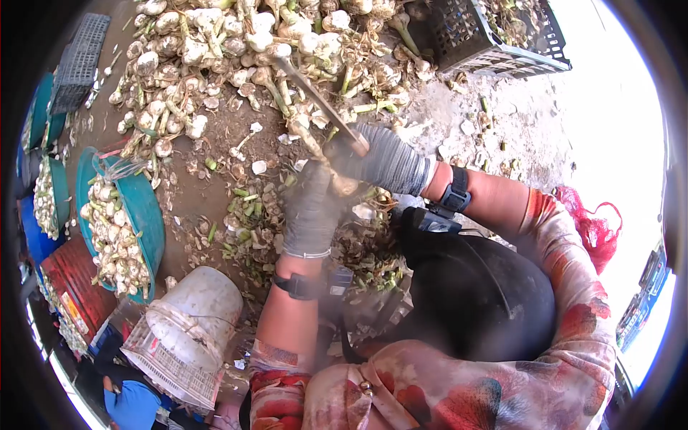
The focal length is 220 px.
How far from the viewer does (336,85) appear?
0.415m

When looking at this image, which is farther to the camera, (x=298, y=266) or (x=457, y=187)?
(x=298, y=266)

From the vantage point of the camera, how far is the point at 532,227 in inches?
8.12

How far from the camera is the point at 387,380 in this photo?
0.169 m

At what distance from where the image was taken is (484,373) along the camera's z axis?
0.373ft

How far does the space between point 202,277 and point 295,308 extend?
17.83 inches

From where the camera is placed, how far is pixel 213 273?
57.7cm

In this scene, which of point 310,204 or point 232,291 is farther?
point 232,291

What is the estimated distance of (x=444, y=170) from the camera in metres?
0.250

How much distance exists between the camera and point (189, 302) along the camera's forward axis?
430mm

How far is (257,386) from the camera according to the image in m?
0.228

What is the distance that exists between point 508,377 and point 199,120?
2.141 feet

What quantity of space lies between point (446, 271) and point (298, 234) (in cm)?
18.1

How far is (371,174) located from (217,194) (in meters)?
0.436

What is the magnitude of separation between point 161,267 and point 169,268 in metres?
0.038

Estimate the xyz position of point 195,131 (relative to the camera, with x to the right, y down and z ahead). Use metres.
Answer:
(-0.352, -0.206, 0.397)

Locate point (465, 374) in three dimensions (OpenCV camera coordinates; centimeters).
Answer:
(9.5, 12.4, 12.4)

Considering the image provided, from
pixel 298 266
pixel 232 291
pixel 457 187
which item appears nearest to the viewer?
pixel 457 187

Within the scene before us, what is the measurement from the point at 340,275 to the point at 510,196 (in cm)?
24.9

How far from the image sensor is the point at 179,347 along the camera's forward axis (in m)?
0.461

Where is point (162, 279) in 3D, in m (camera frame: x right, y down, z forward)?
(-0.701, 0.232, 0.604)

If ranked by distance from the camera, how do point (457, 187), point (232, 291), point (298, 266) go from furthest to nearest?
point (232, 291)
point (298, 266)
point (457, 187)
